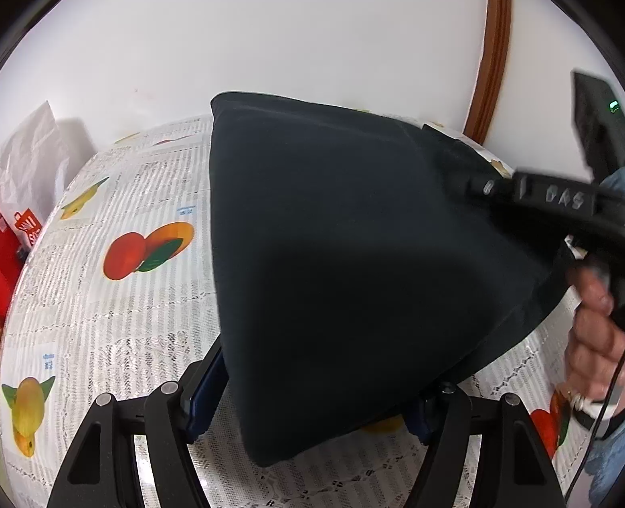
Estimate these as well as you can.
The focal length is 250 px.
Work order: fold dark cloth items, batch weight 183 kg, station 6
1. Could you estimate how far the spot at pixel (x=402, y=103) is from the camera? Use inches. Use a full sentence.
In camera coordinates, the spot at pixel (x=402, y=103) has a depth of 19.3 inches.
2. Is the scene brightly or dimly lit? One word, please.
Brightly
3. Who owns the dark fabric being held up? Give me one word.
Unknown
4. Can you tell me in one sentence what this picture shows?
A black gripper holds up a dark piece of fabric over a table covered with a fruit-patterned cloth, with a person's hand at the right and a white bag at the left.
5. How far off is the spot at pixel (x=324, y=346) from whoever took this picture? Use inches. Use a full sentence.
The z-distance from the camera to the spot at pixel (x=324, y=346) is 3.0 inches.
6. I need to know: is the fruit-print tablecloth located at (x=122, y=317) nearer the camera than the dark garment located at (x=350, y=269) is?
no
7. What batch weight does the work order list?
183 kg
